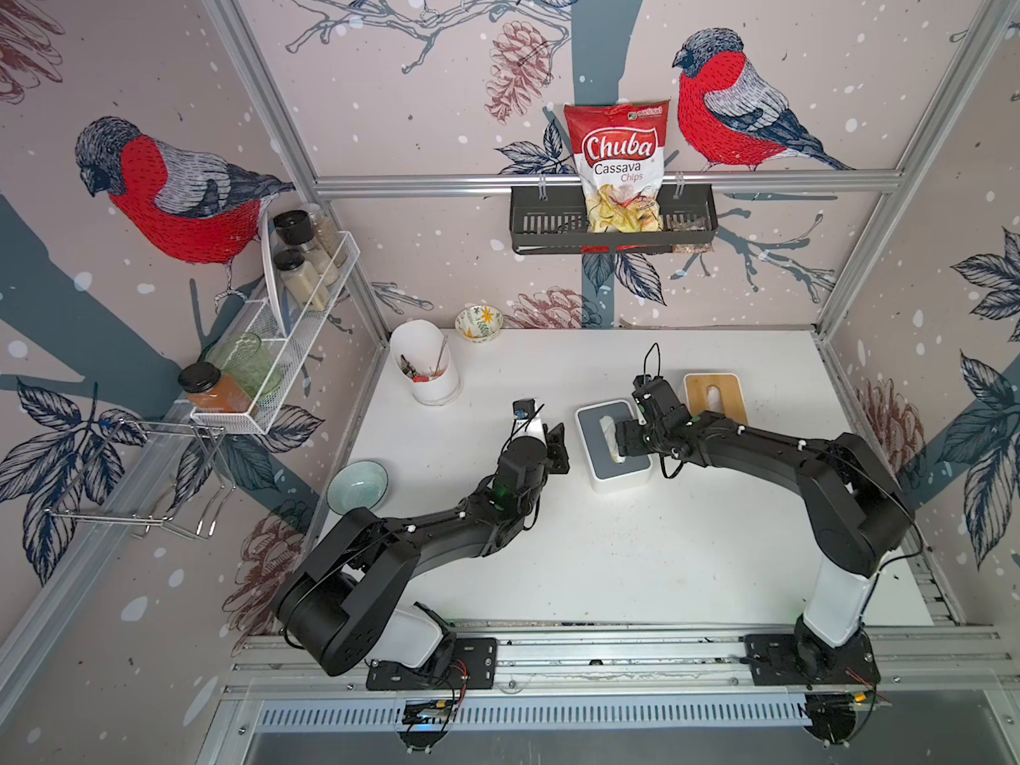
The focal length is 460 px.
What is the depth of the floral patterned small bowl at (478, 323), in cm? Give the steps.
Endpoints: (454, 323), (503, 323)
Actual size ≈ 12.5 cm
Size in the image = 503 − 454 = 49 px
Distance from the camera = focal length × actual size ÷ size in the image = 460 × 12.5 ÷ 49 = 117.3 cm
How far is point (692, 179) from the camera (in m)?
0.929
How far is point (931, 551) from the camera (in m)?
0.905
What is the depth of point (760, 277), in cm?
118.2
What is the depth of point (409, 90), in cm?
81.5
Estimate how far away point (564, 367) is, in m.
1.149
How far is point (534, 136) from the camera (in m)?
0.905
